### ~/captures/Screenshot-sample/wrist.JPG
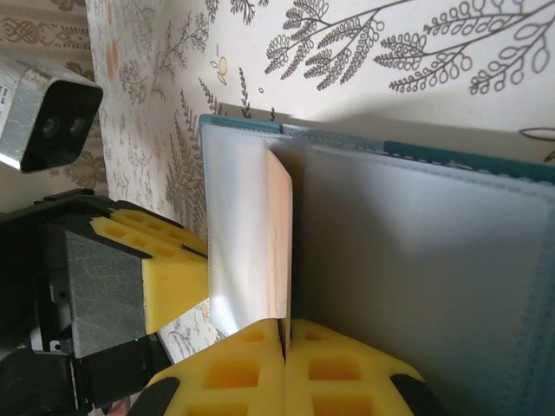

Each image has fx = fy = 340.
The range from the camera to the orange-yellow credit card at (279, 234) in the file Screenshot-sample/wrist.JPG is 9.7 cm.
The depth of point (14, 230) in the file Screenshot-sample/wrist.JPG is 13.3 cm.
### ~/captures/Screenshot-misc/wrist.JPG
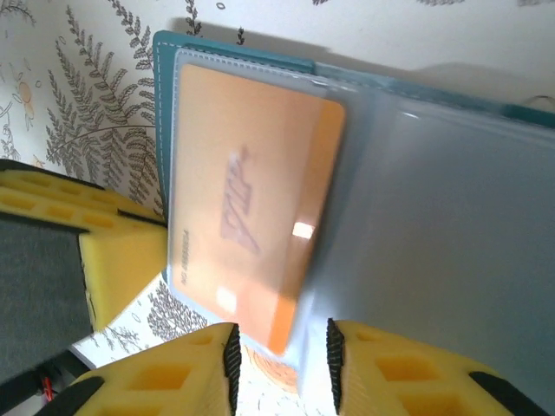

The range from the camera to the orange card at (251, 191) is 10.0 cm.
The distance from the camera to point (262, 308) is 11.2 cm.
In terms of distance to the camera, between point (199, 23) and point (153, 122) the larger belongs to point (153, 122).
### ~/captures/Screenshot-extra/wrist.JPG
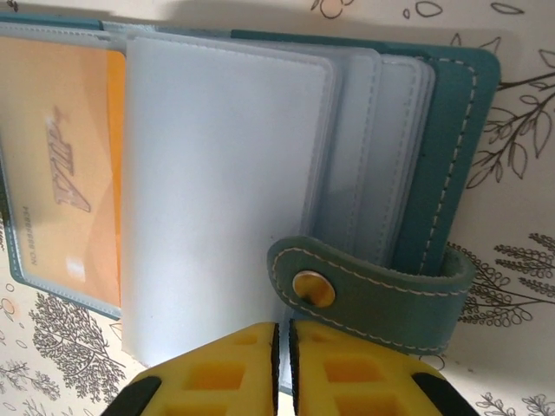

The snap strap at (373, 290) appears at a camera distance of 6.9 cm.
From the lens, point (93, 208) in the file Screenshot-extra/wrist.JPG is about 11.1 cm away.
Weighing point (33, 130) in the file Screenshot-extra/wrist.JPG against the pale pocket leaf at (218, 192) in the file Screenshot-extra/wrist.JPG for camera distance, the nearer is the pale pocket leaf at (218, 192) in the file Screenshot-extra/wrist.JPG.
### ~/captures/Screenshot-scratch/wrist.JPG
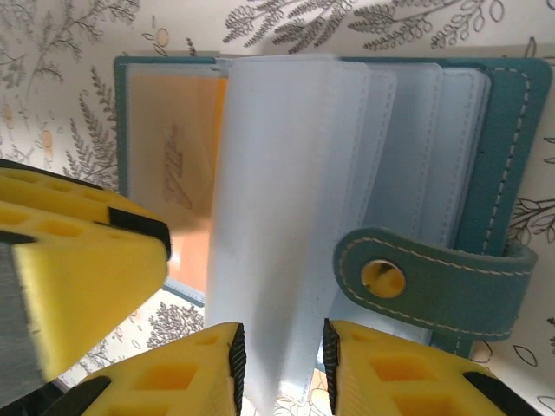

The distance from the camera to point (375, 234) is 8.0 cm.
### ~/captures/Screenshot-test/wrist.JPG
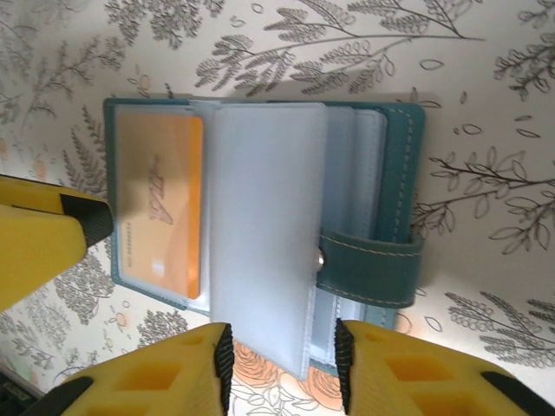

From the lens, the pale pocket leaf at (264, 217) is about 12.0 cm away.
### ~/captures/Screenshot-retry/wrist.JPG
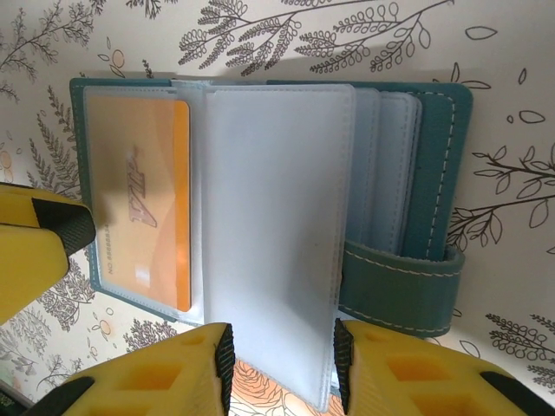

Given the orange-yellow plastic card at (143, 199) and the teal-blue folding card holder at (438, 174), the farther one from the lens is the orange-yellow plastic card.
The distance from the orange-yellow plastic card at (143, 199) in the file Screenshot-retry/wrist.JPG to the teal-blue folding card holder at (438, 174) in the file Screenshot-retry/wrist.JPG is 11.0 cm.
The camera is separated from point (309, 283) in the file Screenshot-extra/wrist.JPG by 7.4 cm.
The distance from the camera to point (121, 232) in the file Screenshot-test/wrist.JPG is 18.1 cm.
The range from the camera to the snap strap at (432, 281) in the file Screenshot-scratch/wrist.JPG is 7.6 cm.
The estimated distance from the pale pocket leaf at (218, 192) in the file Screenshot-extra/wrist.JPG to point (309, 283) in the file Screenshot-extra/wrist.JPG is 3.1 cm.
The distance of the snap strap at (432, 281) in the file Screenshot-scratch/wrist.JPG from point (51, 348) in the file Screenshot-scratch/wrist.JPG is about 8.9 cm.
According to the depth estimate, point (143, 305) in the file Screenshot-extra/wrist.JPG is 10.4 cm from the camera.
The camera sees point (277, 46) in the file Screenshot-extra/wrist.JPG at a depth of 7.3 cm.
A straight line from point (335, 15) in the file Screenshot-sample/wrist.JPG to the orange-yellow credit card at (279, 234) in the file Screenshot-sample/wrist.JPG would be 6.0 cm long.
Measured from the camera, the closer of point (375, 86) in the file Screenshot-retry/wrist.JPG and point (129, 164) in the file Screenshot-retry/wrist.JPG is point (375, 86) in the file Screenshot-retry/wrist.JPG.
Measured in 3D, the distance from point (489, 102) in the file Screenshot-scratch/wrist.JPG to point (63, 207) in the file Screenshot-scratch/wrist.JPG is 12.7 cm.
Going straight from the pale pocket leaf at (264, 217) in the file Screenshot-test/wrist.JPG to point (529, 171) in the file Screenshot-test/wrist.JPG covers 8.2 cm.
